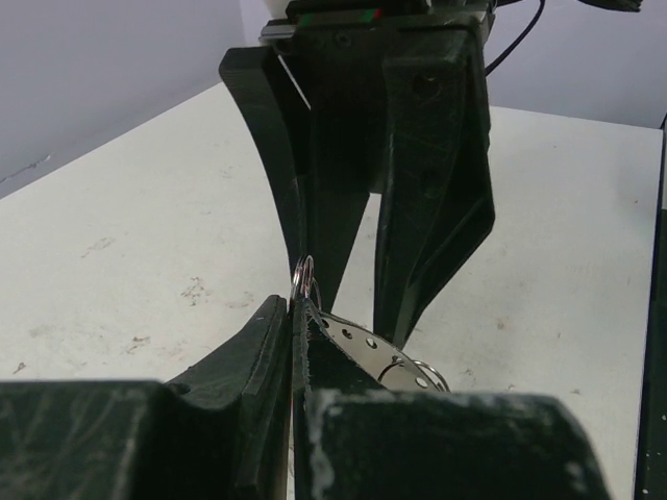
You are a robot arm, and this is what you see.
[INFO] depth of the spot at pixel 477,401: 1.3 inches.
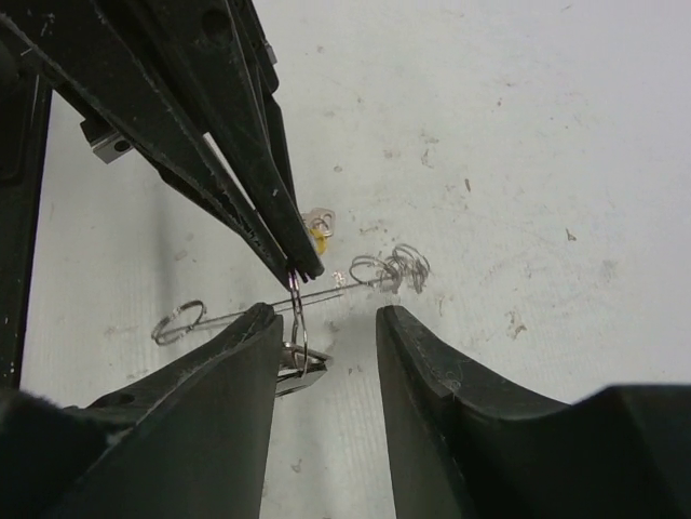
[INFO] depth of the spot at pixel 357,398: 12.7 inches.
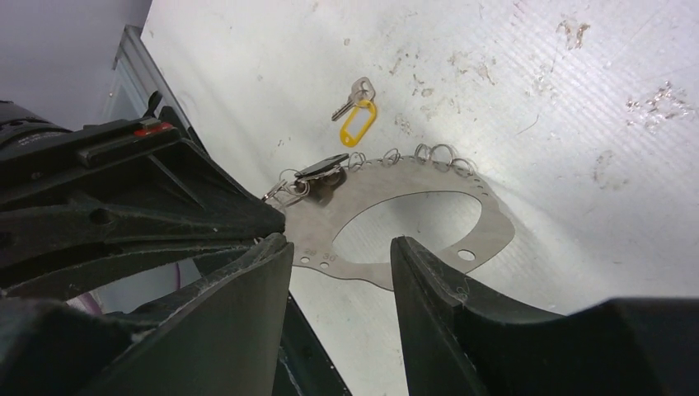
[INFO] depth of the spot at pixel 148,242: 6.7 inches.
